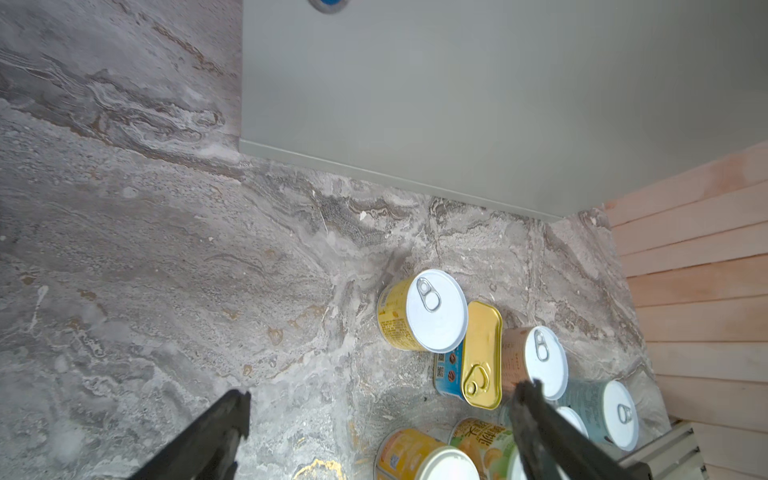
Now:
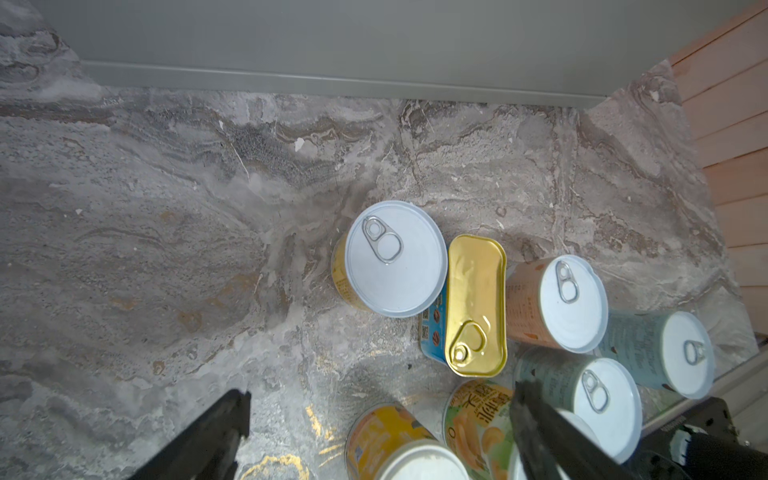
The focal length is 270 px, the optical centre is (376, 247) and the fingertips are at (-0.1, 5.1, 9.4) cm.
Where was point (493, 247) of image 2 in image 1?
[493, 313]
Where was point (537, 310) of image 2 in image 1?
[522, 363]
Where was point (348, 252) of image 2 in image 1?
[407, 300]
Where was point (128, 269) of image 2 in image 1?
[237, 287]
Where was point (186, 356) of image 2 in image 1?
[268, 363]
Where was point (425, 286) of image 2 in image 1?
[453, 332]
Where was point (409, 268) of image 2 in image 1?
[444, 318]
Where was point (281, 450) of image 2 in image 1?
[327, 456]
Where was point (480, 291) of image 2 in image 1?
[484, 344]
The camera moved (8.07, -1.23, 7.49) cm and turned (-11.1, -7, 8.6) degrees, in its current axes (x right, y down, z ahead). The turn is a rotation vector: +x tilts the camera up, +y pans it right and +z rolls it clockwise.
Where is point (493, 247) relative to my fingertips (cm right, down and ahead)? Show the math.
Match in image 1: (493, 313)
Lens distortion: small
With the camera's turn undone = (493, 313) rotated by (11.1, 7, -8.6) degrees = (536, 241)
Shift in x = 536 − 493 = 43 px
Pixels from centre = 536 − 376 = 160 px
Depth = (focal length × move right − pixels from centre × move ahead) ÷ shift = (270 × 8.07 − 160 × 7.49) ÷ 43 = (2178.9 − 1198.4) ÷ 43 = 980.5 ÷ 43 = 22.8 cm
Right of the camera = (x − centre x) × depth ÷ focal length = (493 − 376) × 22.8 ÷ 270 = 9.9 cm
Down from the camera = (y − centre y) × depth ÷ focal length = (247 − 247) × 22.8 ÷ 270 = 0.0 cm
Offset = (right, down, depth) − fingertips = (9.9, 0.0, 22.8) − (-0.1, 5.1, 9.4) = (10.0, -5.1, 13.4) cm
Would the fingertips close on that exact spot? no
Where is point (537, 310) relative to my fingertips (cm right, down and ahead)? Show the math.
Match in image 1: (522, 363)
Lens distortion: small
With the camera's turn undone = (522, 363) rotated by (11.1, 7, -8.6) degrees = (571, 286)
Shift in x = 571 − 537 = 34 px
Pixels from centre = 571 − 376 = 195 px
Depth = (focal length × move right − pixels from centre × move ahead) ÷ shift = (270 × 8.07 − 195 × 7.49) ÷ 34 = (2178.9 − 1460.55) ÷ 34 = 718.35 ÷ 34 = 21.1 cm
Right of the camera ≈ 12.6 cm
Down from the camera ≈ 4.6 cm
Offset = (right, down, depth) − fingertips = (12.6, 4.6, 21.1) − (-0.1, 5.1, 9.4) = (12.7, -0.5, 11.7) cm
Would the fingertips close on that exact spot? no
